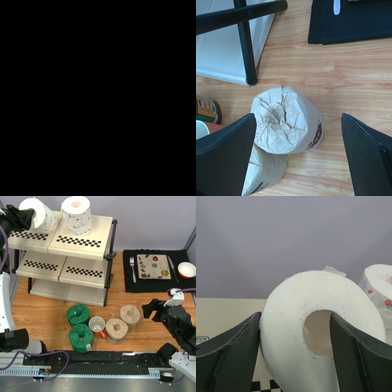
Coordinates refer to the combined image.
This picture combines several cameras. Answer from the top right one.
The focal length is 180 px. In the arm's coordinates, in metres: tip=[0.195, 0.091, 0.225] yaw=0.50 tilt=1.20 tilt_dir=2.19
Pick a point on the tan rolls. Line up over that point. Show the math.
Tan rolls: pixel (285, 121)
Where the gripper would land: (332, 137)
Error right in the picture ~ -0.054 m
Error up in the picture ~ 0.017 m
Picture right, in the arm's axes = (cos(yaw), sin(yaw)) = (cos(0.50), sin(0.50)) = (0.878, 0.479)
Picture up, in the arm's axes = (-sin(yaw), cos(yaw)) = (-0.479, 0.878)
Move = error right * picture right + error up * picture up = -0.054 * (0.878, 0.479) + 0.017 * (-0.479, 0.878) = (-0.056, -0.011) m
Target = tip + move = (0.195, 0.091) + (-0.056, -0.011) = (0.139, 0.080) m
Length of the move = sqrt((-0.056)**2 + (-0.011)**2) = 0.057 m
Lined up to begin with (within 0.02 m)? 0.057 >= 0.02, so no
